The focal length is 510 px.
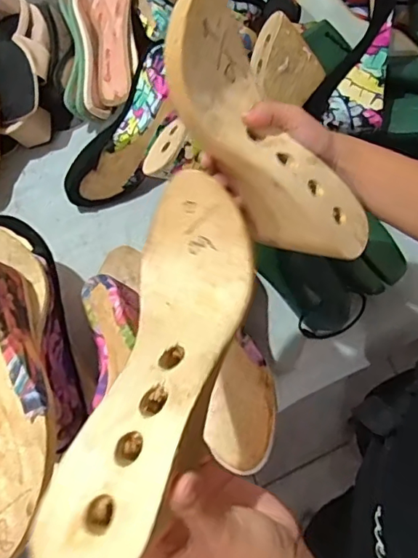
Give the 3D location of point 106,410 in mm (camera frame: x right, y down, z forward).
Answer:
(-56, 69, 316)

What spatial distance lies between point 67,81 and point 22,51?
73 millimetres

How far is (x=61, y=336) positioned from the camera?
0.557 metres

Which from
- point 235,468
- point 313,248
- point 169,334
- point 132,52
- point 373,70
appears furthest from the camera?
point 132,52

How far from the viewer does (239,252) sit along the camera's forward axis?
0.365 metres

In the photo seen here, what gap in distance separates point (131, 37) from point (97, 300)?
38.8 centimetres

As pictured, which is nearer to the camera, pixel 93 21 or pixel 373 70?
pixel 373 70

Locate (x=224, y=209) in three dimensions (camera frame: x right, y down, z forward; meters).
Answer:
(0.012, -0.052, 0.375)

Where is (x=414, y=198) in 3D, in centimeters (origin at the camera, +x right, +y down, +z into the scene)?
(16.8, -6.6, 40.4)

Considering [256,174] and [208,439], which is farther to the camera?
[208,439]

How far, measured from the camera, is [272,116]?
39.1cm

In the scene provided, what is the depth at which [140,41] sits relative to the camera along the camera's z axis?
68.8cm

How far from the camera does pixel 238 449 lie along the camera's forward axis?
0.468 m

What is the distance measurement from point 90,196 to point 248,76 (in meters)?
0.322

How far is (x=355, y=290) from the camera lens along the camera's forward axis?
1.814 ft

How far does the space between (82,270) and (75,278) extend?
0.49 inches

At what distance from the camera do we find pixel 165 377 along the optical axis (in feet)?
1.069

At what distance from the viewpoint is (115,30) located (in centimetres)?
68.7

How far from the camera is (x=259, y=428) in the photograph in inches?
18.45

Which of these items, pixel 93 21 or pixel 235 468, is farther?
pixel 93 21

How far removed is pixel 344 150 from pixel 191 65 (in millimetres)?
148

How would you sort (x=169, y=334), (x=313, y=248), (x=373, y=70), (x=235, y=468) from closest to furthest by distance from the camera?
(x=169, y=334)
(x=313, y=248)
(x=235, y=468)
(x=373, y=70)

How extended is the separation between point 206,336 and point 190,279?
0.049 meters
